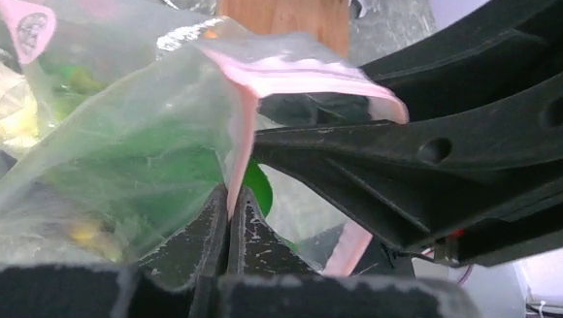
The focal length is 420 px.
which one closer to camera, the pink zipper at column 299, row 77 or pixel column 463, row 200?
pink zipper at column 299, row 77
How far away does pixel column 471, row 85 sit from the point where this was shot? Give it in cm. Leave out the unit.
14.4
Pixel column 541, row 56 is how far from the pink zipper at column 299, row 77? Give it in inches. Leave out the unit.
2.9
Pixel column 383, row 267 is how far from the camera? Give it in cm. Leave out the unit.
60.4
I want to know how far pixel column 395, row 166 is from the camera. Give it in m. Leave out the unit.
0.151
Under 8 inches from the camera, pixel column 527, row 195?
Yes
